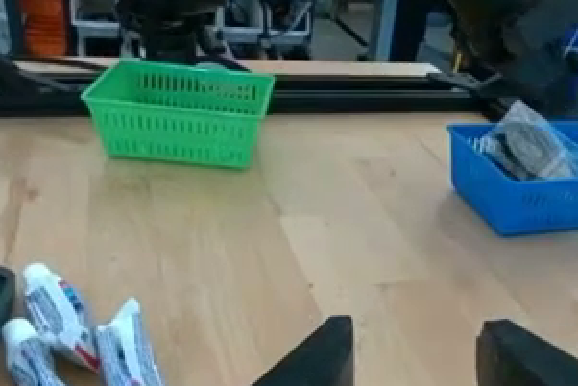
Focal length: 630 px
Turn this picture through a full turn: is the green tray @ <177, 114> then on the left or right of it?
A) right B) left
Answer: B
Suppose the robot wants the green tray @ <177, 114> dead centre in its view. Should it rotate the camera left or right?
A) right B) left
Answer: B
